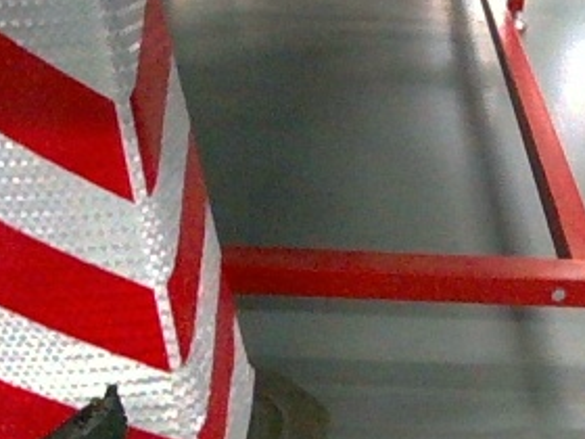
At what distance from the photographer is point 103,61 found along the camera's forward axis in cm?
51.3

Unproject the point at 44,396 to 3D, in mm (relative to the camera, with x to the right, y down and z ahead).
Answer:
(-175, 126, 608)

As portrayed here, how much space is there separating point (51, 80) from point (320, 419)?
471 millimetres

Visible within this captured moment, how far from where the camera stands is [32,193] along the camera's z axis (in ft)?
1.794

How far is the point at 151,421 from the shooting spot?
61.4cm

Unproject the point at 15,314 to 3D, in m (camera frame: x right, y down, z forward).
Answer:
(-0.187, 0.065, 0.582)

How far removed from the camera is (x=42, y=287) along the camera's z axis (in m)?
0.573

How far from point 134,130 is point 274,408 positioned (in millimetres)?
418

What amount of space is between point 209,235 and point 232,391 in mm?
136

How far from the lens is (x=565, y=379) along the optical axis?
93.1 cm

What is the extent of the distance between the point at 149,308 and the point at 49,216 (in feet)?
0.293

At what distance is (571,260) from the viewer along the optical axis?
88.2 centimetres

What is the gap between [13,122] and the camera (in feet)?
1.734

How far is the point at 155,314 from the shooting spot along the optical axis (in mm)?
578

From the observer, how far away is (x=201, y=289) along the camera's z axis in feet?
2.100

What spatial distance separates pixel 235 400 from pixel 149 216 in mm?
224

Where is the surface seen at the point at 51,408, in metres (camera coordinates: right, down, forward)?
(-0.172, 0.136, 0.611)
